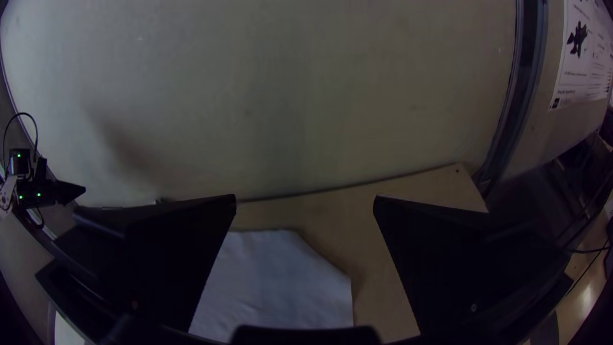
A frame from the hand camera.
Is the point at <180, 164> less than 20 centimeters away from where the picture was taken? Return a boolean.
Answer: false
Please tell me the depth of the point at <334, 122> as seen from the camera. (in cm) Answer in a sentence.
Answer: It's roughly 33.4 centimeters from the lens.
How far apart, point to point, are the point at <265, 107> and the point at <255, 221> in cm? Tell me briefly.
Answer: Best guess: 21.1 centimeters.
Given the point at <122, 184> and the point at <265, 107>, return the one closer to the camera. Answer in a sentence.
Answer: The point at <265, 107> is closer.
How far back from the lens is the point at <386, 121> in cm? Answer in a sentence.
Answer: That's 33.2 centimeters.
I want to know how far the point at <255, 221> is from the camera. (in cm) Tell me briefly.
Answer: 38.5 centimeters from the camera.
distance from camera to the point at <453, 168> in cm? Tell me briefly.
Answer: Close to 37.1 centimeters.
